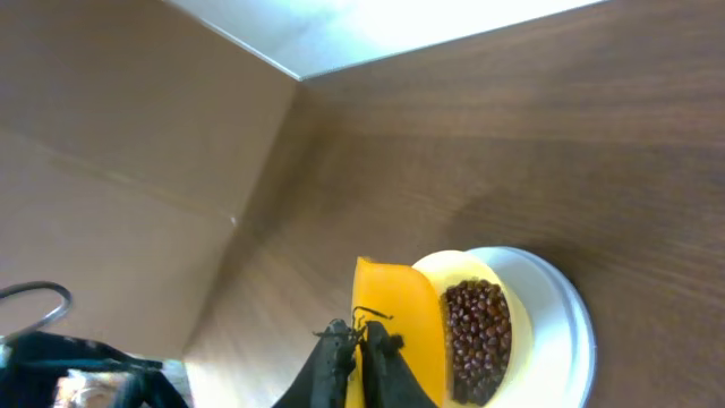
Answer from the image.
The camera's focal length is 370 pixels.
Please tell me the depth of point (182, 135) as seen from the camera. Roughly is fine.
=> about 89 cm
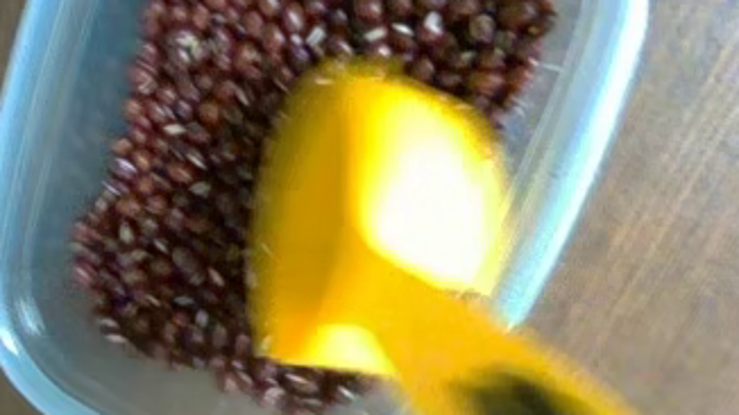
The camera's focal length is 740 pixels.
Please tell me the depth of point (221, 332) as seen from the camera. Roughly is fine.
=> about 19 cm
